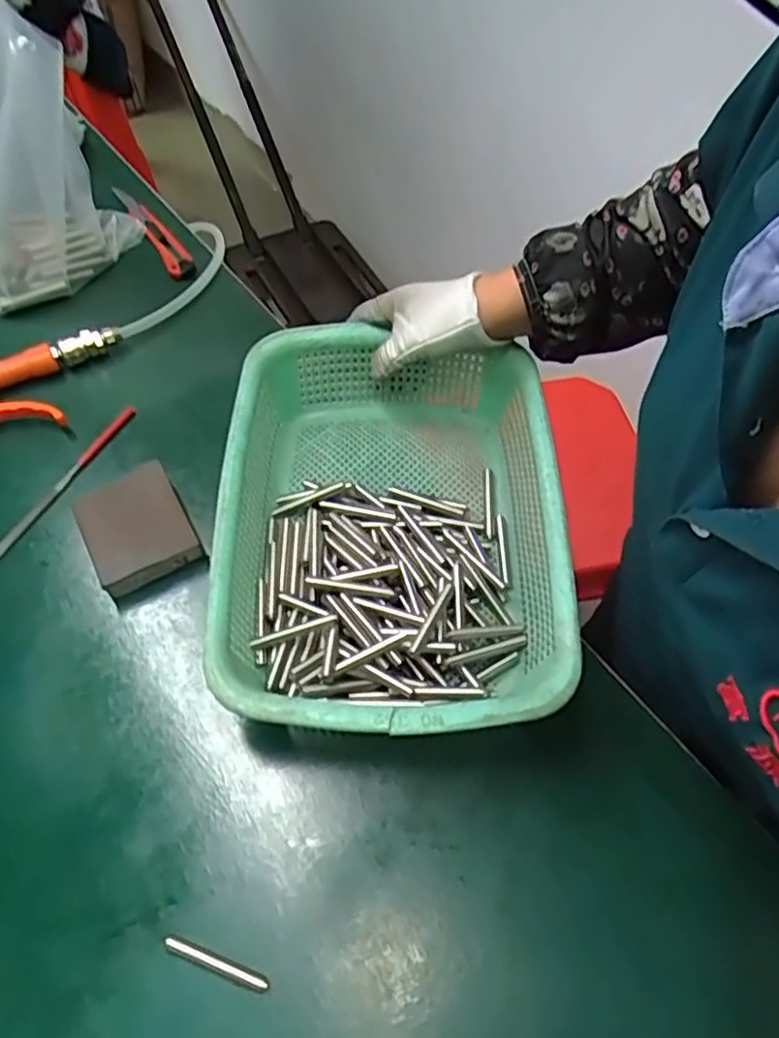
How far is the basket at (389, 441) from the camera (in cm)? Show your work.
Edges: (370, 325), (370, 733)
True size: about 27.7 cm
Size in pixels = 733 - 325 = 408 px
Focal length: about 670 px
Distance from the camera = focal length * true size / size in pixels = 670 * 27.7 / 408 = 45.5 cm
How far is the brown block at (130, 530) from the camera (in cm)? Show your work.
Edges: (108, 483), (157, 580)
True size: about 7.8 cm
Size in pixels = sqrt((157 - 108)^2 + (580 - 483)^2) = 109 px
Distance from the camera = focal length * true size / size in pixels = 670 * 7.8 / 109 = 47.9 cm
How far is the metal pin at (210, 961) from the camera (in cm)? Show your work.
Edges: (164, 940), (269, 988)
True size: about 6.1 cm
Size in pixels = sqrt((269 - 164)^2 + (988 - 940)^2) = 115 px
Distance from the camera = focal length * true size / size in pixels = 670 * 6.1 / 115 = 35.5 cm
